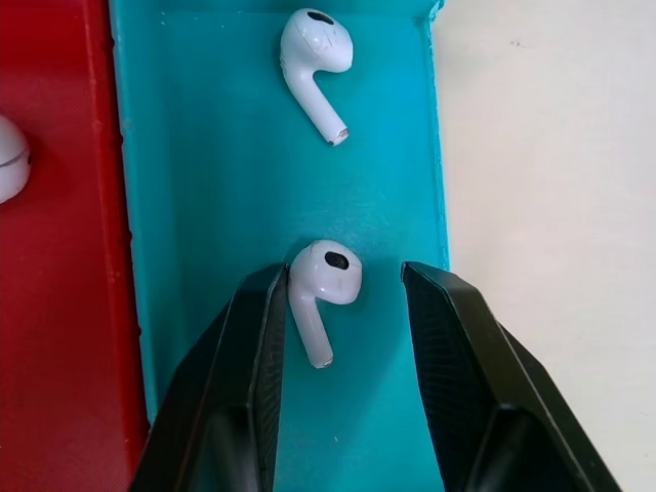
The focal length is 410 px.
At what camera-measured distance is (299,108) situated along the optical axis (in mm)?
106

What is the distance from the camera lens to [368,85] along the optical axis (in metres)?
0.12

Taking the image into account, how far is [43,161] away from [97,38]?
39 millimetres

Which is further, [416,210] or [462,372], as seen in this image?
[416,210]

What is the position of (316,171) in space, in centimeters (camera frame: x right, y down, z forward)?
(-0.2, -1.9, 10.6)

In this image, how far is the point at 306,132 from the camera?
0.348 feet

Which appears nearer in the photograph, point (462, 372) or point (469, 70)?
point (462, 372)

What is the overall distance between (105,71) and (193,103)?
0.096ft

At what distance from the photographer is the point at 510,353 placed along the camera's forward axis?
62 mm

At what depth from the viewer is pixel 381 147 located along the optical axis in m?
0.12

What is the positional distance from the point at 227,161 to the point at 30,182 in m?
0.05

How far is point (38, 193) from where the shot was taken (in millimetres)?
95

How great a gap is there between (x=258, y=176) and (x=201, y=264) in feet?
0.09

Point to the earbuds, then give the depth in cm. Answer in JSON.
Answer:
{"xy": [319, 287], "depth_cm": 10.0}

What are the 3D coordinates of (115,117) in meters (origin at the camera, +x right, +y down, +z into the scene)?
(-0.038, -0.023, 0.074)

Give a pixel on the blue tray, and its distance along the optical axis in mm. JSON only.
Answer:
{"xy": [206, 174], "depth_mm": 101}

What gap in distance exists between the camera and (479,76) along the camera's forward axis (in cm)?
12.1

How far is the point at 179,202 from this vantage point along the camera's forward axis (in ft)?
0.32
